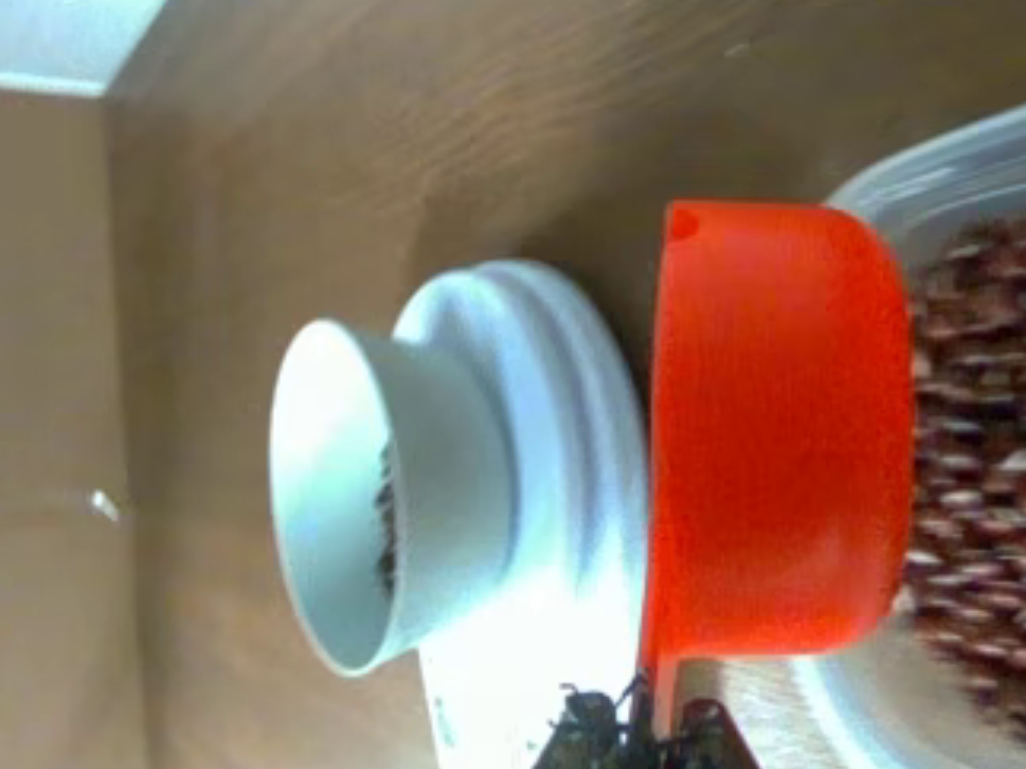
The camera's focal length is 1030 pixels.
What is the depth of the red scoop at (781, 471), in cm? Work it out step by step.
Physical size ≈ 5.4 cm
Edge pixels: (775, 653), (790, 205)
Size in the image = √((790 - 775)² + (653 - 205)²) = 448 px
Depth = focal length · physical size / size in the image = 1030 · 5.4 / 448 = 12.4 cm
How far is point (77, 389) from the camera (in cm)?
102.3
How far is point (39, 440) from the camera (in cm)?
100.3
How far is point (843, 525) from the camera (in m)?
0.116
